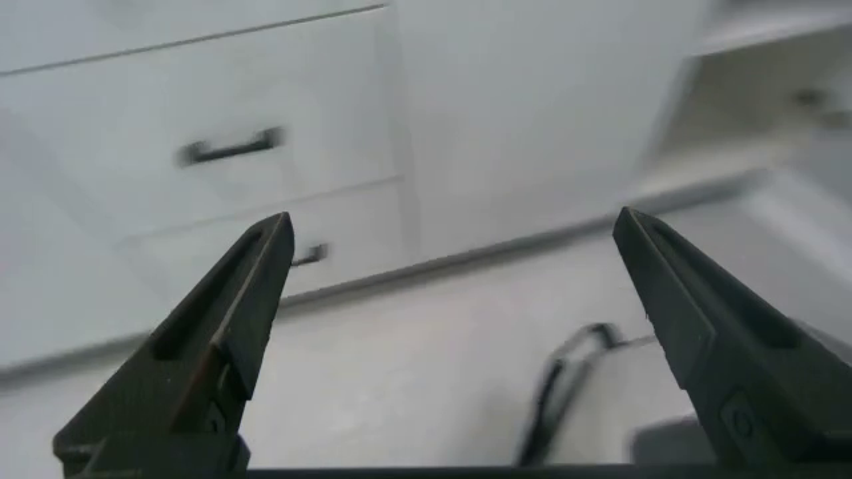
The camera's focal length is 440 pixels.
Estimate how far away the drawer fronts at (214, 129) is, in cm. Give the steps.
Physical span ≈ 36.1 cm
Edge pixels: (29, 163), (384, 98)
Span in pixels = sqrt((384 - 29)^2 + (163 - 98)^2) = 361 px
Distance from the camera = focal length * physical span / span in pixels = 440 * 36.1 / 361 = 44.0 cm
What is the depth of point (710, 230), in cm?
86.2
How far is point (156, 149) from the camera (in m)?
0.45
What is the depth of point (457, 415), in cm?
71.1
